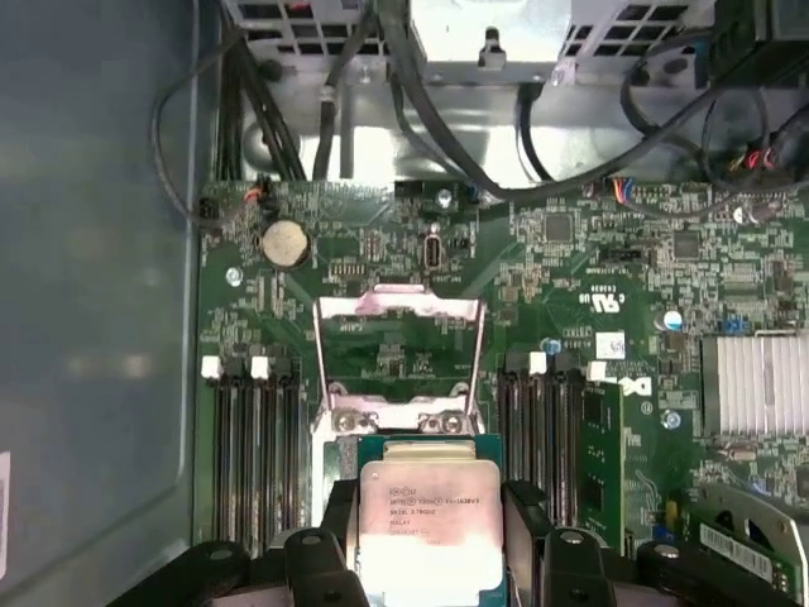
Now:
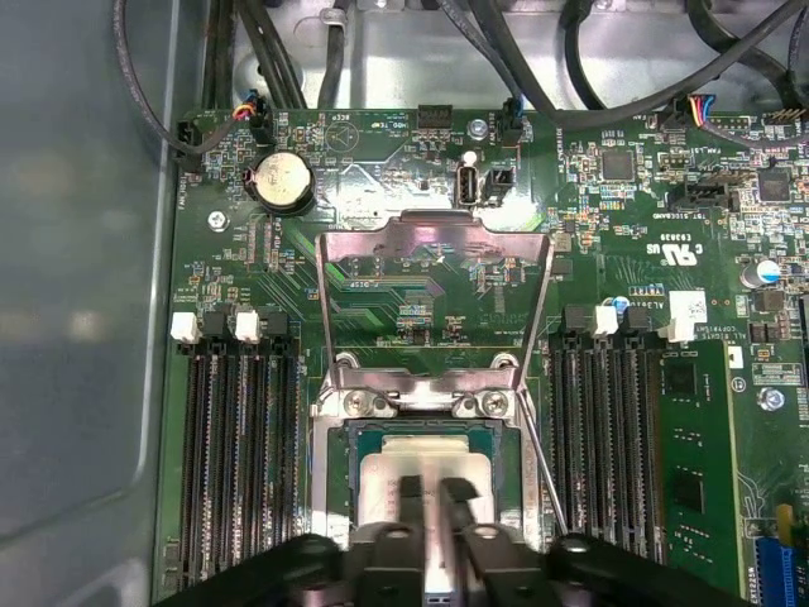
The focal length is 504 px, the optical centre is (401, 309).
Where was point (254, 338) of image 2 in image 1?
[265, 376]
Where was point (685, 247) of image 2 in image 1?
[611, 296]
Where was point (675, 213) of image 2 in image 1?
[604, 268]
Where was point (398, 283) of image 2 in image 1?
[378, 328]
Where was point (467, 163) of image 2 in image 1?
[432, 234]
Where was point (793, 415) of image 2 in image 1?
[687, 432]
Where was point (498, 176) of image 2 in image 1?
[458, 243]
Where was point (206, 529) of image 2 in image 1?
[231, 517]
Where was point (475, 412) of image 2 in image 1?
[437, 430]
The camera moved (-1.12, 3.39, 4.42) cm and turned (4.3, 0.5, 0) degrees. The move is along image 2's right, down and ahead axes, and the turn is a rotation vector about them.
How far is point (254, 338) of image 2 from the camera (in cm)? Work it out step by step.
In image 1: (265, 376)
Lens distortion: small
With the camera's turn undone = (265, 376) rotated by (-4.3, -0.5, 0) degrees = (258, 415)
Parallax in y = 415 − 338 = 77 px
Pixels from centre = 415 − 309 = 106 px
Depth = (focal length × move down − pixels from centre × move ahead) ÷ parallax = (504 × 3.39 − 106 × 4.42) ÷ 77 = (1708.56 − 468.52) ÷ 77 = 1240.04 ÷ 77 = 16.1 cm
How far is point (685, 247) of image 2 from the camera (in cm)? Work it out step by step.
In image 1: (611, 296)
Lens distortion: small
With the camera's turn undone = (611, 296) rotated by (-4.3, -0.5, 0) degrees = (606, 334)
Parallax in y = 334 − 247 = 87 px
Pixels from centre = 334 − 309 = 25 px
Depth = (focal length × move down − pixels from centre × move ahead) ÷ parallax = (504 × 3.39 − 25 × 4.42) ÷ 87 = (1708.56 − 110.5) ÷ 87 = 1598.06 ÷ 87 = 18.4 cm
